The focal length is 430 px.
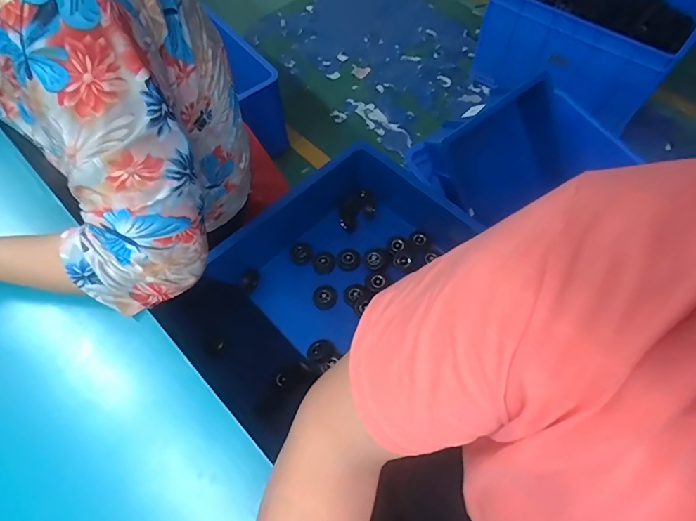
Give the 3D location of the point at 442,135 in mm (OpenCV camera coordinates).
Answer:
(232, -306, 1060)

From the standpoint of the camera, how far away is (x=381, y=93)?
6.335 feet

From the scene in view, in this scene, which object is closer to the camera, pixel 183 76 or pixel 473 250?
pixel 473 250

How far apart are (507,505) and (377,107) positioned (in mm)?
1800

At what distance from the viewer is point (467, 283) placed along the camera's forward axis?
217 millimetres

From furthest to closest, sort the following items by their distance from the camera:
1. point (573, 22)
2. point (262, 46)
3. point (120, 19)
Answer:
1. point (262, 46)
2. point (573, 22)
3. point (120, 19)

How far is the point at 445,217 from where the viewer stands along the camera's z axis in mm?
731

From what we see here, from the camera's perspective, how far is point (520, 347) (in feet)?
0.639

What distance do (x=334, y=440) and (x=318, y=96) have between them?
1821 millimetres

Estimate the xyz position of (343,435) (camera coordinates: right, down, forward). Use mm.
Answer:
(-3, 123, 303)

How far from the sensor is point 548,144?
1.227 meters

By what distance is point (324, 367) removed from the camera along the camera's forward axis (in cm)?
67.5

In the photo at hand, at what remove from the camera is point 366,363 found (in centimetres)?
27.7

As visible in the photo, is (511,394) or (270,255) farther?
(270,255)

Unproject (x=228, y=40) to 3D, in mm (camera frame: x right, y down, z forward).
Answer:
(-422, -780, 1532)

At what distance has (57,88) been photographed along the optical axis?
0.333 m

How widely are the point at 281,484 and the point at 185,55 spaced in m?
0.443

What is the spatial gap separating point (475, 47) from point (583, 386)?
2.453 meters

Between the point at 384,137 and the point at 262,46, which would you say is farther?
the point at 262,46

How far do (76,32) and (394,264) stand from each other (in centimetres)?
55.5

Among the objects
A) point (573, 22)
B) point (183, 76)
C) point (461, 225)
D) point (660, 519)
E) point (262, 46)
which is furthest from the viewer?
point (262, 46)

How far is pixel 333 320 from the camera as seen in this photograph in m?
0.736

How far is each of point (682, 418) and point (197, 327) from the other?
0.646 meters
